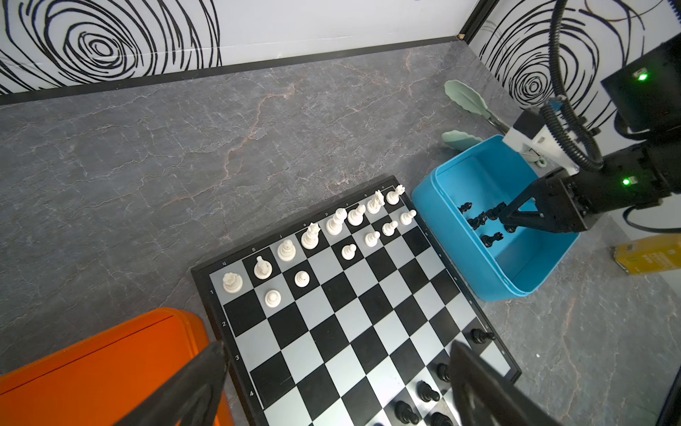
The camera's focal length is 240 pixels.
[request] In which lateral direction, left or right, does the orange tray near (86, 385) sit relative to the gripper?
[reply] left
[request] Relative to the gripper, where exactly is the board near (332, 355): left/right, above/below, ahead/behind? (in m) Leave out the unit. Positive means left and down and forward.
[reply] +0.005, +0.138, +0.096
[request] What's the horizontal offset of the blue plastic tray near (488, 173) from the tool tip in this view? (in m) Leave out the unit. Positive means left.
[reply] -0.273
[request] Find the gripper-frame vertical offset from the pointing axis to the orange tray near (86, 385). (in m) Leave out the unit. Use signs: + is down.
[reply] +0.119
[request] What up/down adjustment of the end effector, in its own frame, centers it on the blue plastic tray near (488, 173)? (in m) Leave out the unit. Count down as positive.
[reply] +0.039
